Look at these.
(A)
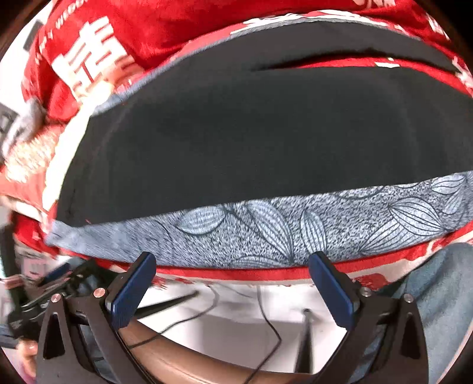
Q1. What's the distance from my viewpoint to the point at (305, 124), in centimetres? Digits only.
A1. 12.2

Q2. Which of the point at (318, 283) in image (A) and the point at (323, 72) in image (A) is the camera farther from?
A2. point at (323, 72) in image (A)

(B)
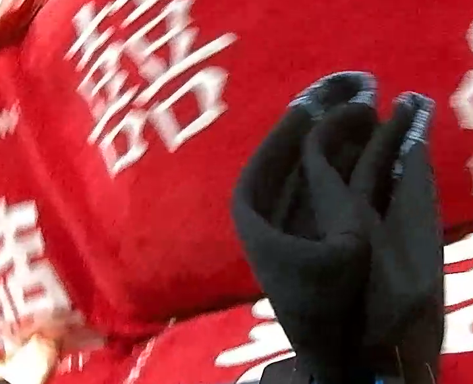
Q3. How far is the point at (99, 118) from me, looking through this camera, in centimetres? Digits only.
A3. 53.2

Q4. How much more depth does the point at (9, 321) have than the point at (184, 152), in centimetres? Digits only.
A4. 23.3

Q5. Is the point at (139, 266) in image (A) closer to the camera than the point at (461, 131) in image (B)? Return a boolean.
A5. true

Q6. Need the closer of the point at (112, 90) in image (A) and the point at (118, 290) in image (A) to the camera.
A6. point at (118, 290) in image (A)

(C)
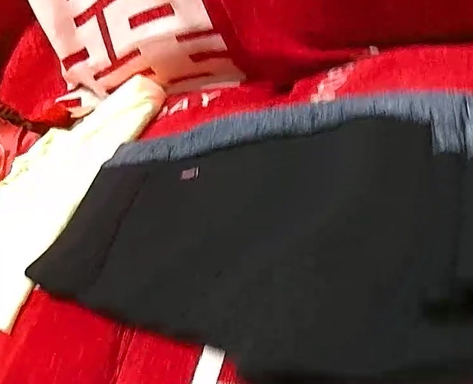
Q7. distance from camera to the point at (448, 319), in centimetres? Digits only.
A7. 13.4

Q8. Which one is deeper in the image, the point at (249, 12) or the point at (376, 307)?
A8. point at (249, 12)

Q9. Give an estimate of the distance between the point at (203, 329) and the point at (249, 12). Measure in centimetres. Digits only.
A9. 38.3

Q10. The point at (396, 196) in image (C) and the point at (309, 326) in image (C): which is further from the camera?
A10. point at (396, 196) in image (C)

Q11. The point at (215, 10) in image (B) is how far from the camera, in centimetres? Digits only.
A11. 42.7

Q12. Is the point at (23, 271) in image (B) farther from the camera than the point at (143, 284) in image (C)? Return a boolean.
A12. true

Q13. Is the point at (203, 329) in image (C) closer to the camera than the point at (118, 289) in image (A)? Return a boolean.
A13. false

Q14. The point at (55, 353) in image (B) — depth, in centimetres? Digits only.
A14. 67.3

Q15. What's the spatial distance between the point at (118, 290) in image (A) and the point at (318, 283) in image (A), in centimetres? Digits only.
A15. 11.1

